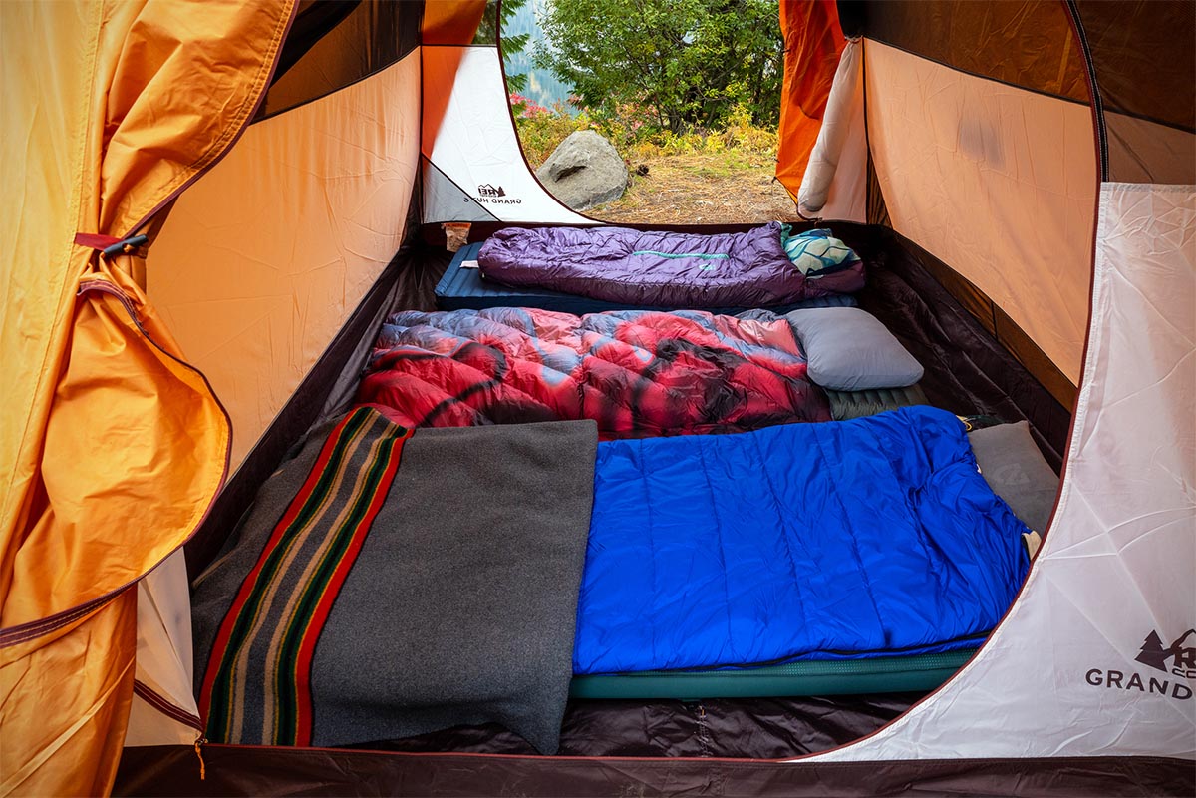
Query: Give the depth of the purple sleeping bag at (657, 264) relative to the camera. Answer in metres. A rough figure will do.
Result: 4.53
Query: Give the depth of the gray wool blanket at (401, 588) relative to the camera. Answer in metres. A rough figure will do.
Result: 2.63
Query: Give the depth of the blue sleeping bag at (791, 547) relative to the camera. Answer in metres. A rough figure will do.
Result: 2.77
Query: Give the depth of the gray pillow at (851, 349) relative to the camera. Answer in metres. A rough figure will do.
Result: 3.56
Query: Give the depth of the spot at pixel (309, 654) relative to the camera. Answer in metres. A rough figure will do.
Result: 2.46
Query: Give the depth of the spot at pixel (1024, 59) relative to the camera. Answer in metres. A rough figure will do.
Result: 3.41
